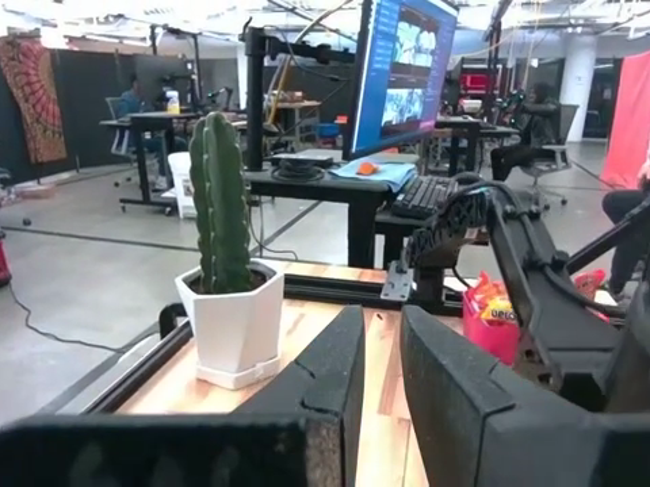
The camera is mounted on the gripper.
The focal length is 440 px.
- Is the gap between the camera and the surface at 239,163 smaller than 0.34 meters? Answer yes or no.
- no
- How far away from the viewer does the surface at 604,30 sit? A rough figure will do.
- 4.7 meters
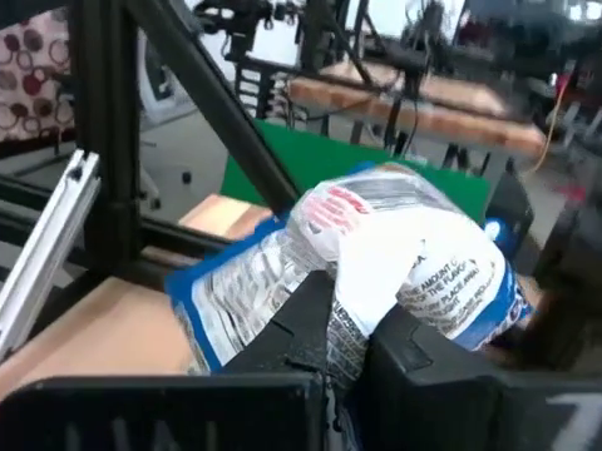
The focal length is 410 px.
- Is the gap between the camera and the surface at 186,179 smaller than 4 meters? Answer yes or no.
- yes
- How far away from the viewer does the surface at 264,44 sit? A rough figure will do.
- 1.5 meters
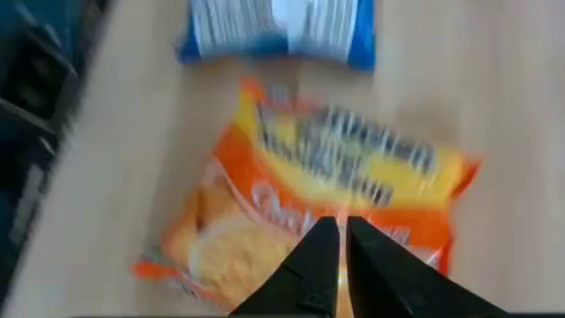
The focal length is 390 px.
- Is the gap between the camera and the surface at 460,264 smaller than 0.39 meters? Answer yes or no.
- yes
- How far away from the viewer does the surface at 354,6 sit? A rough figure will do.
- 0.2 meters
